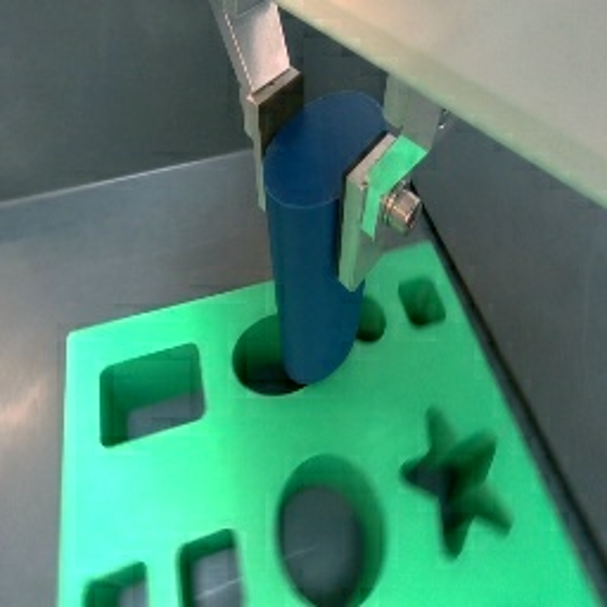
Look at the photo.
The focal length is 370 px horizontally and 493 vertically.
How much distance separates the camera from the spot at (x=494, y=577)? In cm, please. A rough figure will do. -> That's 17 cm.
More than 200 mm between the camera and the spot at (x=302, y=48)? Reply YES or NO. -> YES
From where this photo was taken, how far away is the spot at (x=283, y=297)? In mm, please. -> Roughly 157 mm.
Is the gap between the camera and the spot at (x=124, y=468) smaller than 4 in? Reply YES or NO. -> NO
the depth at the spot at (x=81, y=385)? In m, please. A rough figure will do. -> I'd estimate 0.19 m.
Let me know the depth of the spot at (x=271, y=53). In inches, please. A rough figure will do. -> It's about 5 in away.
